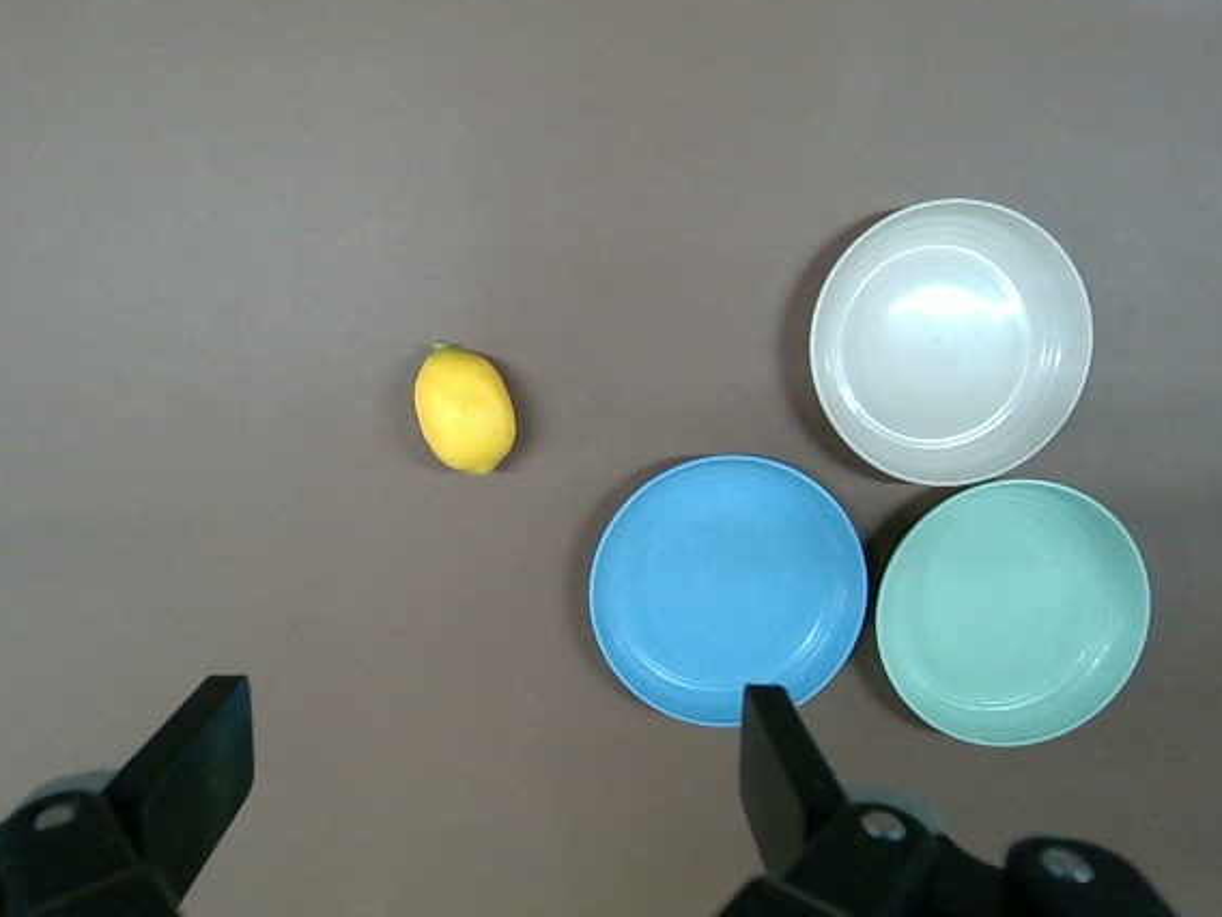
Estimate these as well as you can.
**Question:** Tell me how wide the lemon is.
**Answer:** 6.1 cm

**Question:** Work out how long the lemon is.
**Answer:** 9.0 cm

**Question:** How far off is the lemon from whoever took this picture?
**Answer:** 54.4 cm

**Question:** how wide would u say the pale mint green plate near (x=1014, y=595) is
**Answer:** 19.3 cm

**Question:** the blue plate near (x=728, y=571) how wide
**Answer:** 19.5 cm

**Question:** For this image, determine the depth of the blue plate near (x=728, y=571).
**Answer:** 60.9 cm

